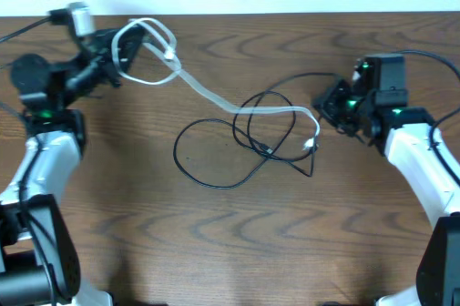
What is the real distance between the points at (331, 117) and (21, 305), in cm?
58.1
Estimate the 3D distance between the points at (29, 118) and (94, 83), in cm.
11.6
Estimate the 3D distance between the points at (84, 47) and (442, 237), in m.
0.567
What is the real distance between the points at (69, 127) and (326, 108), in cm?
44.4
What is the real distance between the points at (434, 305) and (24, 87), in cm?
58.6
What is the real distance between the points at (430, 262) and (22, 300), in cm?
46.2
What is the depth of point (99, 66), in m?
0.642
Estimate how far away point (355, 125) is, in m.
0.730
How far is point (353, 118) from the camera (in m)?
0.718
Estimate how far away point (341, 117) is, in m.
0.751
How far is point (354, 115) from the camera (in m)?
0.714
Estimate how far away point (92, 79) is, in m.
0.672
